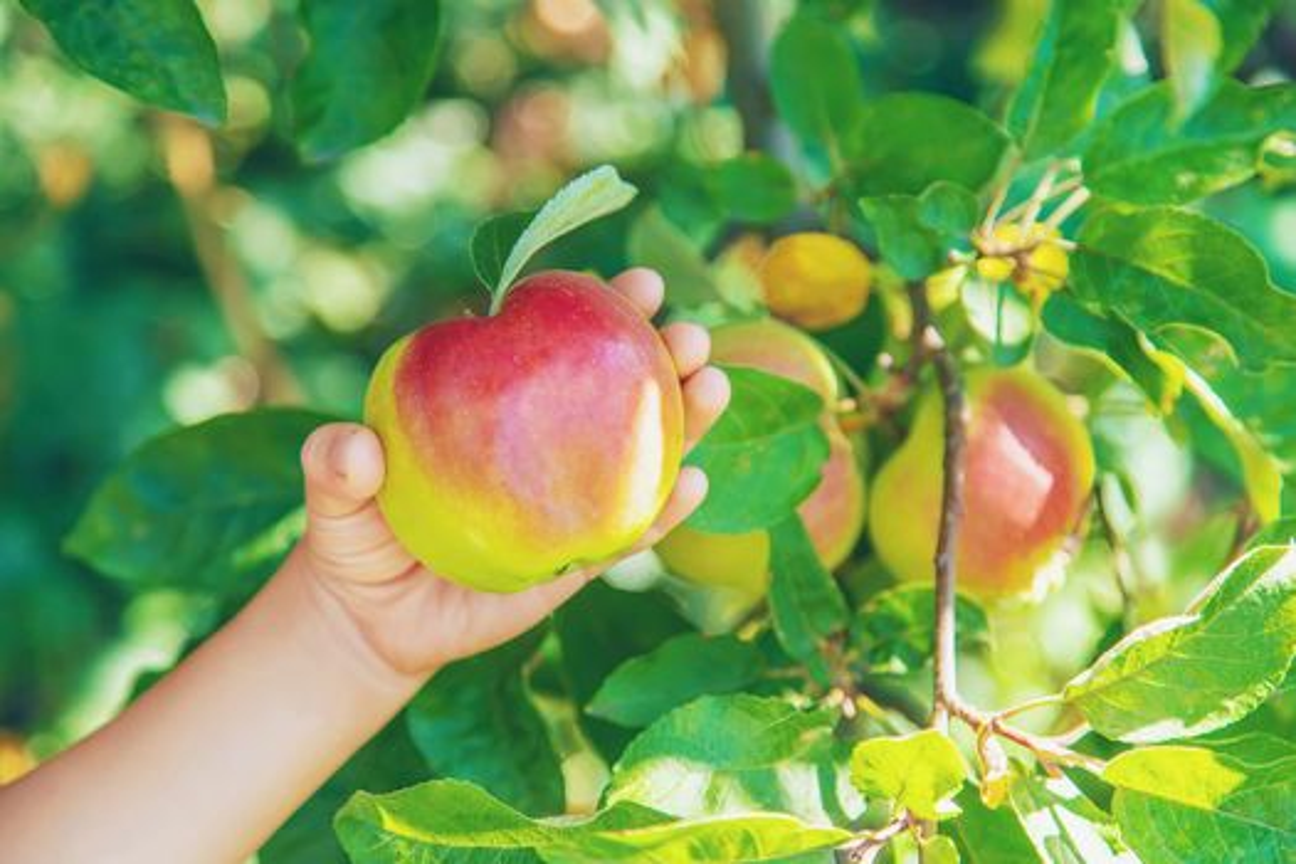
distance camera to the green leaf on stem @ (x=201, y=504) (millimetres):
715
camera range to the point at (x=467, y=403) (millimetres):
585
distance camera to the point at (x=697, y=475) (millimetres):
622
lens-to-apple held in hand @ (x=527, y=435) distance (millimetres):
588
nearest to cam (the thin twig @ (x=949, y=507)|the point at (x=262, y=519)):
thin twig @ (x=949, y=507)
the green leaf on stem @ (x=201, y=504) distance from the apple held in hand @ (x=527, y=435) (millimetres):
158
